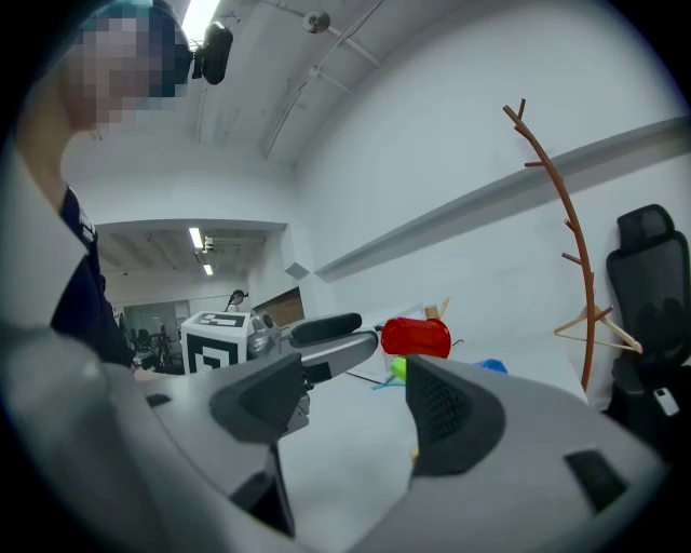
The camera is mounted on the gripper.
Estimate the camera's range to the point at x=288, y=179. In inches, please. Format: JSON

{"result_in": 77.6}

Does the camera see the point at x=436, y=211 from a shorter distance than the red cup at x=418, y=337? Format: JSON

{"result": false}

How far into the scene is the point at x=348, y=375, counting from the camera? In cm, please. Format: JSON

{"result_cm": 72.6}

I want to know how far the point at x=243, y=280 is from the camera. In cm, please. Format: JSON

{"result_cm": 508.2}

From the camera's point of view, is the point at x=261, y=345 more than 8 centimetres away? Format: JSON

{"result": true}

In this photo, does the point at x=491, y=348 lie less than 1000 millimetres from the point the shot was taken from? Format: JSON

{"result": true}

